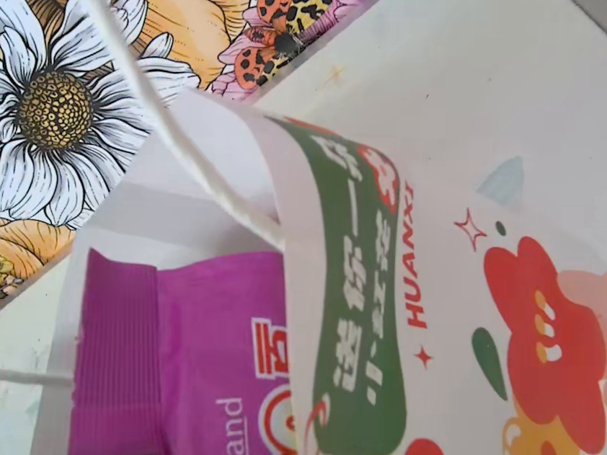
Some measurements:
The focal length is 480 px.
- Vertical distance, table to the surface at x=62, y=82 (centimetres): 15
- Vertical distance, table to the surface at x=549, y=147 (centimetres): 0
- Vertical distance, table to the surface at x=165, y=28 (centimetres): 12
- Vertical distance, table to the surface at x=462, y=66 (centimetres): 0
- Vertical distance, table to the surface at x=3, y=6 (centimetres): 23
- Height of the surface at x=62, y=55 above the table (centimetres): 17
